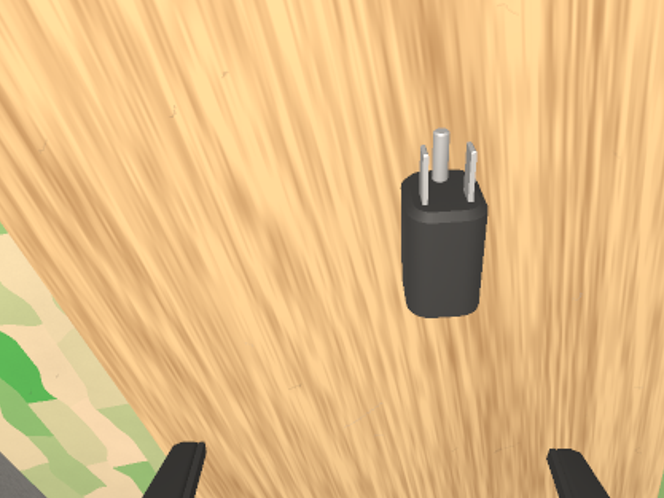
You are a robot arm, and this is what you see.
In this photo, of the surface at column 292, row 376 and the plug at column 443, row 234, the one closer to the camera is the plug at column 443, row 234.
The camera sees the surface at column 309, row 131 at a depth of 16.3 cm.
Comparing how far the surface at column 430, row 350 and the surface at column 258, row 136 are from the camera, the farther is the surface at column 430, row 350.
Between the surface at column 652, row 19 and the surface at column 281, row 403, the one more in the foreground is the surface at column 652, row 19.
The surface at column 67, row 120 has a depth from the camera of 16.1 cm.
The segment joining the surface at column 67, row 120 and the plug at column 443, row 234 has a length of 11.3 cm.
